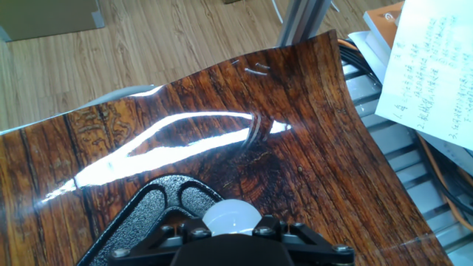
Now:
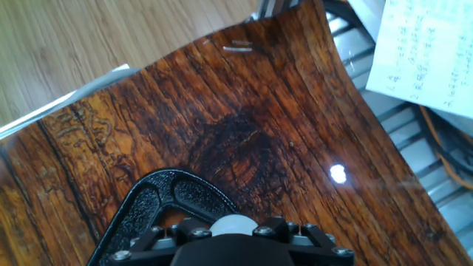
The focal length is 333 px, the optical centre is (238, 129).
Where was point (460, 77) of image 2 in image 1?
[463, 113]
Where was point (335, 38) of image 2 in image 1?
[346, 80]
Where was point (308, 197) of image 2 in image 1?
[314, 223]
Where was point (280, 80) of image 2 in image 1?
[293, 109]
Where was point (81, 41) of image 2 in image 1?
[105, 90]
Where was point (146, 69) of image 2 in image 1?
[172, 84]
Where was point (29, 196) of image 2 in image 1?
[39, 185]
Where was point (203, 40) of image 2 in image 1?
[227, 63]
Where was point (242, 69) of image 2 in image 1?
[259, 95]
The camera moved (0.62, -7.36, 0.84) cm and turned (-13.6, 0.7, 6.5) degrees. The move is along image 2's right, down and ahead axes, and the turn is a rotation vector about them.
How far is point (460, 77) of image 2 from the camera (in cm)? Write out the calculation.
Match in image 1: (463, 113)
Lens distortion: small
Without the rotation = (463, 113) rotated by (13.6, -0.7, -6.5) degrees = (460, 5)
Parallax in y = 5 − 77 = -72 px
Pixels from centre = 5 − 129 = -124 px
Depth = (focal length × move down − pixels from centre × move ahead) / parallax = (333 × (-7.36) − (-124) × 0.84) / (-72) = (-2450.88 − (-104.16)) / (-72) = -2346.72 / (-72) = 32.6 cm
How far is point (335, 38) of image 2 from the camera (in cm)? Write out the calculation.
Match in image 1: (346, 80)
Lens distortion: small
Without the rotation = (346, 80) rotated by (13.6, -0.7, -6.5) degrees = (338, -18)
Parallax in y = -18 − 38 = -56 px
Pixels from centre = -18 − 129 = -147 px
Depth = (focal length × move down − pixels from centre × move ahead) / parallax = (333 × (-7.36) − (-147) × 0.84) / (-56) = (-2450.88 − (-123.48)) / (-56) = -2327.4 / (-56) = 41.6 cm
